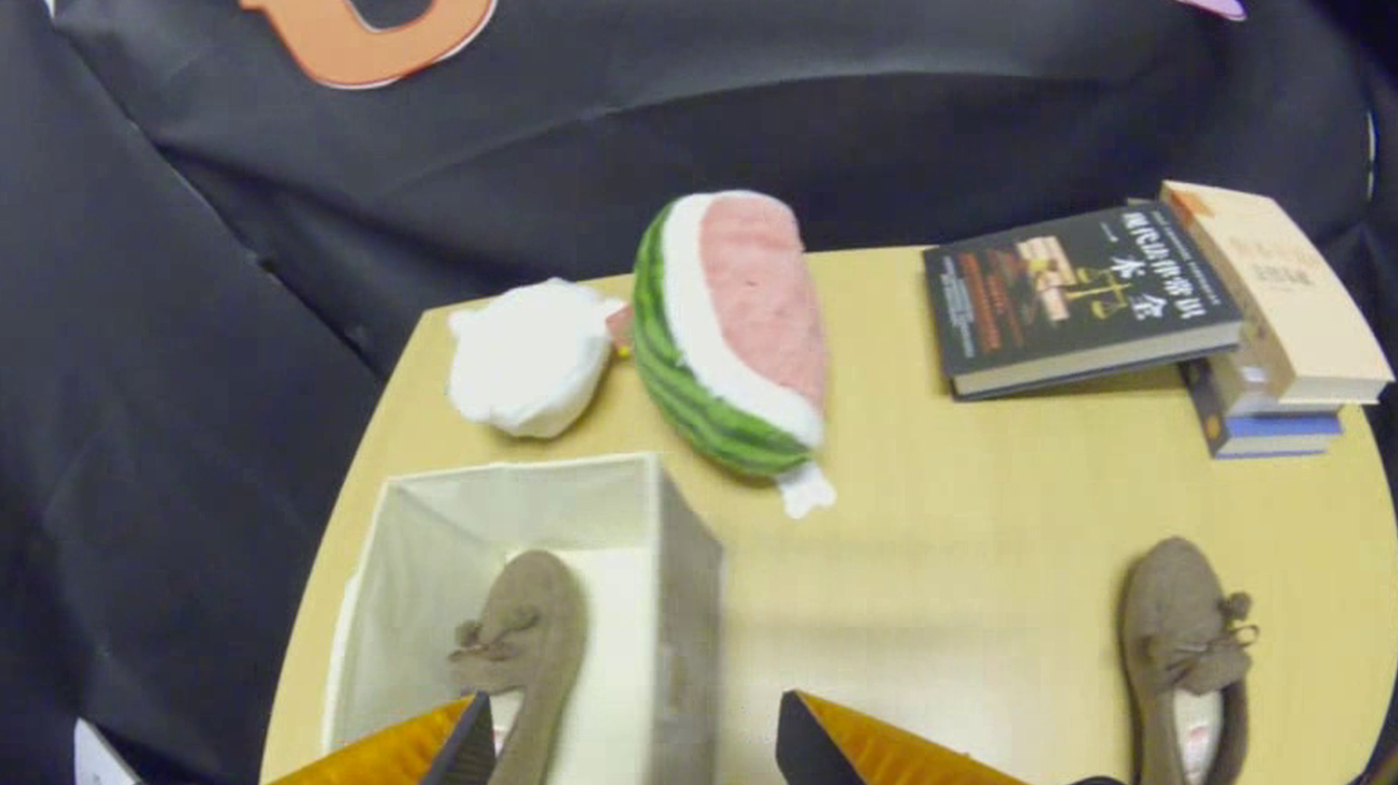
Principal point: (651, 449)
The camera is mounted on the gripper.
Where in 3D space is the watermelon-slice plush toy, relative to the camera? Use the camera axes x right, y down, z forward and give the answer in centimetres.
=> (5.4, -12.1, 40.0)
Suppose the camera sits at the origin with axes x right, y down, z forward. Where, in centimetres, is the dark-covered book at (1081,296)?
=> (34.6, -14.1, 36.0)
